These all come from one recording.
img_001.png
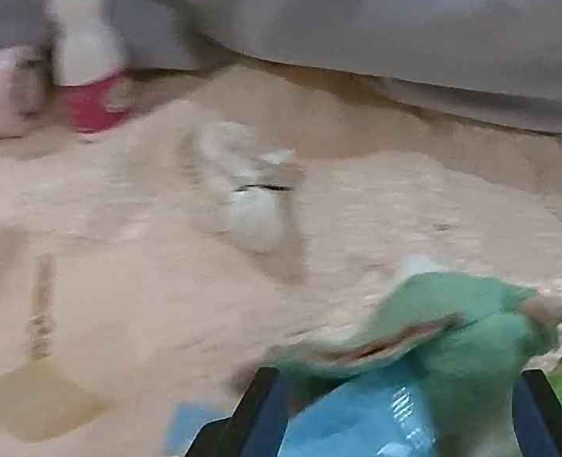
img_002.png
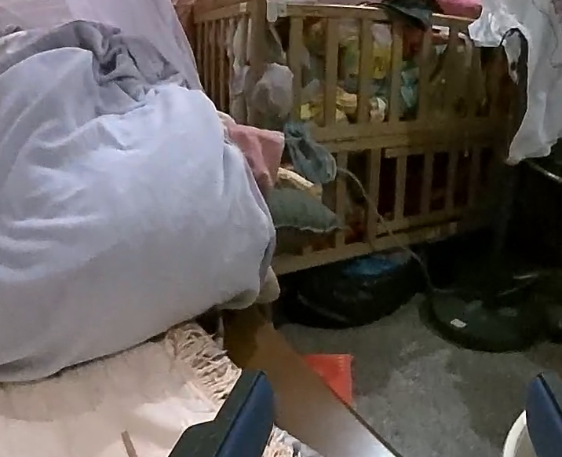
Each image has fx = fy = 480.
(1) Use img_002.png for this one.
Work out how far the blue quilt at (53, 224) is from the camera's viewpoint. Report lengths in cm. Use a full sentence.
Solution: The blue quilt at (53, 224) lies at roughly 39.9 cm from the camera.
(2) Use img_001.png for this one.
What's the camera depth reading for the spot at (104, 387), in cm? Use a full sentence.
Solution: The spot at (104, 387) sits 21.8 cm from the camera.
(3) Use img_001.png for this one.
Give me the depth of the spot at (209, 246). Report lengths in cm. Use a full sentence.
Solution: The spot at (209, 246) lies at roughly 26.8 cm from the camera.
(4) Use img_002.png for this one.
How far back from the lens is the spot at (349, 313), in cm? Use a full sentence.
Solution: The camera sees the spot at (349, 313) at a depth of 125.0 cm.
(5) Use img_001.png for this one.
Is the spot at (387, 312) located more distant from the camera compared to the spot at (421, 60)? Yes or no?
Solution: No
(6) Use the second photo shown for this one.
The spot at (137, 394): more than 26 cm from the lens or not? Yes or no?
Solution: Yes
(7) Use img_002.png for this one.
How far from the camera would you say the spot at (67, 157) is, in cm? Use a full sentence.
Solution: The estimated depth of the spot at (67, 157) from the camera is 44.3 cm.
